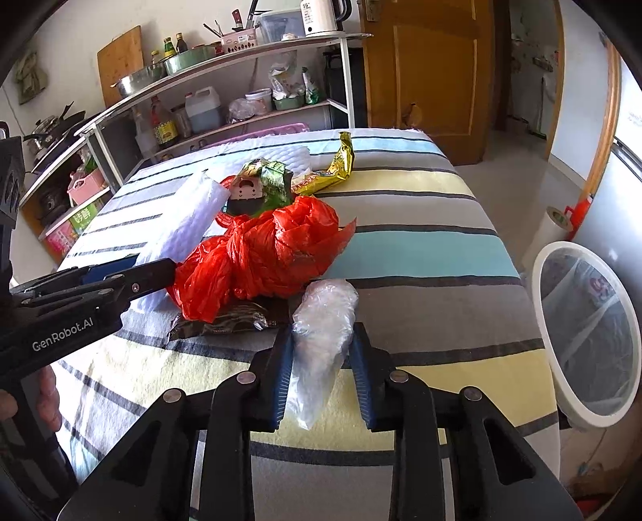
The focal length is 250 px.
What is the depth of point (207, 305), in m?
0.11
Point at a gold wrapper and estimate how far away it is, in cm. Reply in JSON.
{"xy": [340, 169], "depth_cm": 22.4}
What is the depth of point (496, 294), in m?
0.13
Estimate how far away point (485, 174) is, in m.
1.16
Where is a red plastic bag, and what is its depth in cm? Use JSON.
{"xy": [271, 254], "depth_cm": 12.1}
